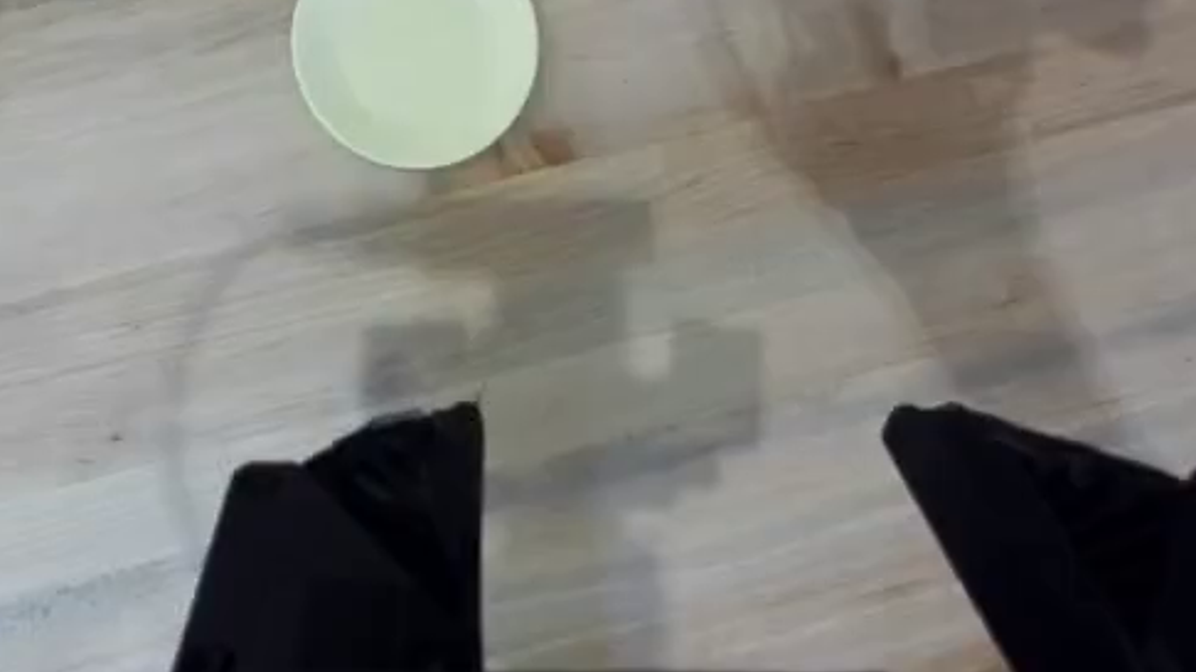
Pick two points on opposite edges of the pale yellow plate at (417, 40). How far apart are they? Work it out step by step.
True size ≈ 11.7 cm
Edges: (291, 46), (540, 46)
Size in the image = 540 − 291 = 249 px
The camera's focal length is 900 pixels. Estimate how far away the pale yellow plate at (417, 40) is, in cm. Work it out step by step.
Depth = focal length × true size / size in the image = 900 × 11.7 / 249 = 42.3 cm
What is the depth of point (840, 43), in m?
0.435
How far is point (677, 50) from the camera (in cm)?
43.2
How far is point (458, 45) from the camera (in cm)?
42.3
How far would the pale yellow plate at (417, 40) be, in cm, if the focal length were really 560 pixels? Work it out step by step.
Depth = focal length × true size / size in the image = 560 × 11.7 / 249 = 26.3 cm
